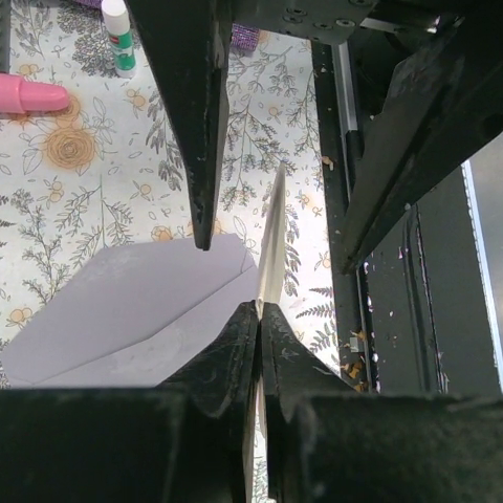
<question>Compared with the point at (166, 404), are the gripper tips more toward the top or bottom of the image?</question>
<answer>top</answer>
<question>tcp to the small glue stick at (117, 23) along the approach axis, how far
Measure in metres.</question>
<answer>approx. 0.296m</answer>
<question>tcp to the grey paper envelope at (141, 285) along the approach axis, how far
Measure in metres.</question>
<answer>approx. 0.146m</answer>
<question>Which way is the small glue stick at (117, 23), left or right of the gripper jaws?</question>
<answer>left</answer>
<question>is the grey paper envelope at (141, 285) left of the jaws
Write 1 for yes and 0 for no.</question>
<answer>1</answer>
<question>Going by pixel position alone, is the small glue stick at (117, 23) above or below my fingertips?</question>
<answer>above</answer>
